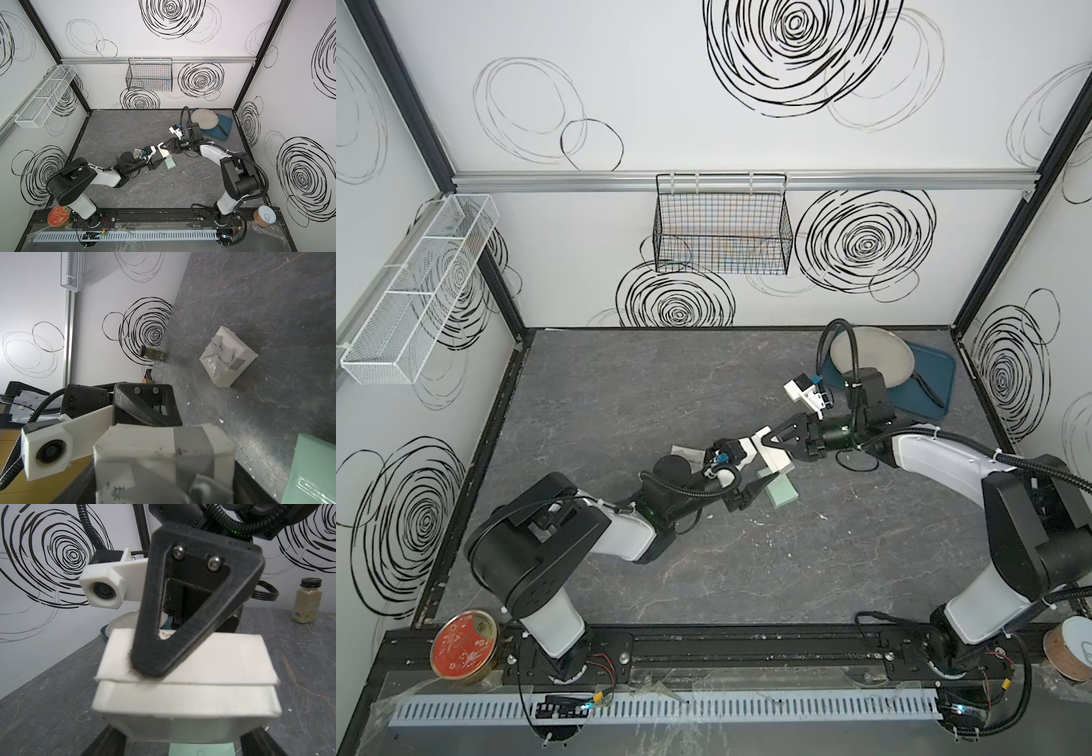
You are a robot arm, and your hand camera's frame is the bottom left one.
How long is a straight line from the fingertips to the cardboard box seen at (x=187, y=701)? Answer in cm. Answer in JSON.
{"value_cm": 3.9}
